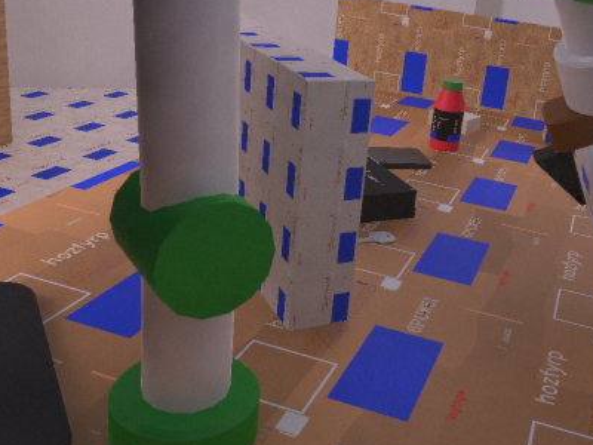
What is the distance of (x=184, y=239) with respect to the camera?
35.6 centimetres

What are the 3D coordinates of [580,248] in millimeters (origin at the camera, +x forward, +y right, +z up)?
(735, 302, -28)

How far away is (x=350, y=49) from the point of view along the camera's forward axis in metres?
1.414

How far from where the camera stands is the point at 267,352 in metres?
0.533

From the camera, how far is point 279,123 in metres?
0.537

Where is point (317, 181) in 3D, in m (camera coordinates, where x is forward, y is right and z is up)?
(0.514, 0.016, 0.030)

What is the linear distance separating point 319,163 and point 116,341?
191 mm

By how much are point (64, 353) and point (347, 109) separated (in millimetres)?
255

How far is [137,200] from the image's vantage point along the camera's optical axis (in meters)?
0.386

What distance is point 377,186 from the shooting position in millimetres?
774

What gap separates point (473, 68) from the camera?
132.3cm

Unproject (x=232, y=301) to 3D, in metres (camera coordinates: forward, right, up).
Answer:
(0.384, -0.032, -0.040)

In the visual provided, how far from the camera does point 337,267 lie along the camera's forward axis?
1.810 feet

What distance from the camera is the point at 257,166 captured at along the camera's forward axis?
0.590 meters
